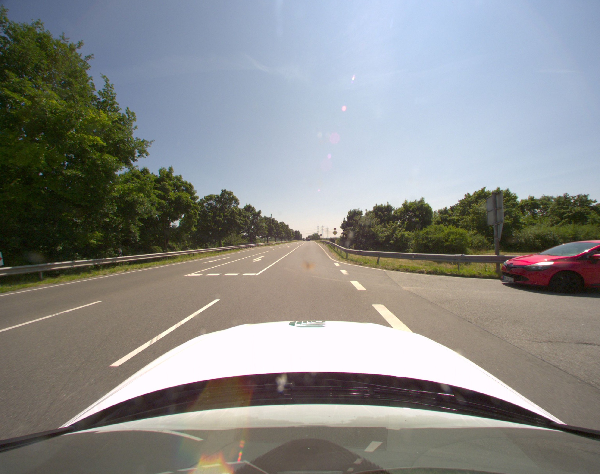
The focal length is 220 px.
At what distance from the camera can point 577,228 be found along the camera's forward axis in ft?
96.4

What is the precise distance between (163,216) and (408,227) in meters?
35.5

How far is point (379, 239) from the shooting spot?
33299mm

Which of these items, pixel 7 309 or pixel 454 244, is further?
pixel 454 244

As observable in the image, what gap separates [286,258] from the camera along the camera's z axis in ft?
59.7

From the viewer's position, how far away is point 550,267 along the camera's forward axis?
6129 mm

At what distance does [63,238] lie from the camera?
1197cm

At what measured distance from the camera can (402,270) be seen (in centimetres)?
1076

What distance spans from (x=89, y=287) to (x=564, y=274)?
14.4 meters

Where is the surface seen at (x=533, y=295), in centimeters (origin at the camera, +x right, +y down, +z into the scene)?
(582, 150, 570)

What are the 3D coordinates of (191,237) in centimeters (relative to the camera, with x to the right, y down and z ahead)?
(-1521, 25, 3036)

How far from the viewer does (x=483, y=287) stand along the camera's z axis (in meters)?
6.80

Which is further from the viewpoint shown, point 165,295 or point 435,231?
point 435,231

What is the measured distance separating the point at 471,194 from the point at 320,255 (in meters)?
38.1

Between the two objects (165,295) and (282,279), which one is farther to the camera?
(282,279)

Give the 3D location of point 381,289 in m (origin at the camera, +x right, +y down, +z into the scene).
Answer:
(2.23, 1.54, 6.49)

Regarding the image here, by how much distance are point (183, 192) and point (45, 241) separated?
444 inches

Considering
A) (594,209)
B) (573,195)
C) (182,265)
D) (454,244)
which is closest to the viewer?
(182,265)

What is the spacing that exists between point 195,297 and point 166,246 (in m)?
18.1

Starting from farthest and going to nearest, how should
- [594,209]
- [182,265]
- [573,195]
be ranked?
[573,195] > [594,209] > [182,265]

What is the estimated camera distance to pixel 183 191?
21.0 m

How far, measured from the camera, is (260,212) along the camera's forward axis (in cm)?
5184

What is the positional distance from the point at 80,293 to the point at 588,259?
14.5 meters
